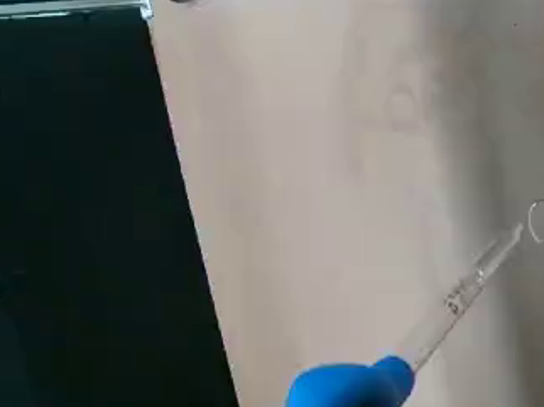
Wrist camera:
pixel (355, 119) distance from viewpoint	0.88 m.
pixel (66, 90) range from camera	1.37 m.
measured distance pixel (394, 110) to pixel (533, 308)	0.29 m.
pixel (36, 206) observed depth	1.33 m.
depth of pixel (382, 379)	0.15 m.
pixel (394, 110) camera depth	0.80 m.
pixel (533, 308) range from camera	0.68 m.
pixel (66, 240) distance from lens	1.36 m.
